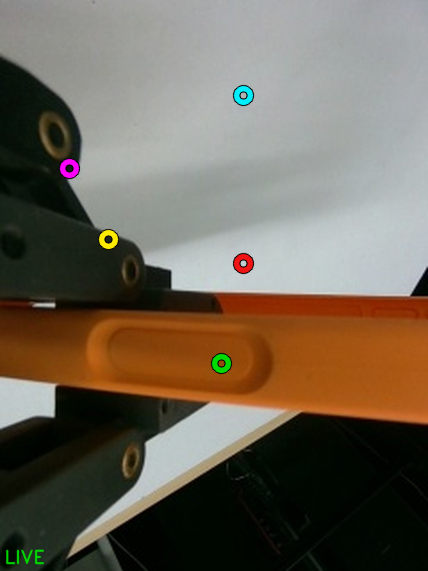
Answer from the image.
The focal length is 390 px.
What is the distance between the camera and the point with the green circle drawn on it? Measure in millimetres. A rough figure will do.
roughly 56 millimetres

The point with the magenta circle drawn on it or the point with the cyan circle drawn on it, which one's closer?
the point with the magenta circle drawn on it

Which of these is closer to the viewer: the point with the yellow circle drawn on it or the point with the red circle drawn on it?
the point with the yellow circle drawn on it

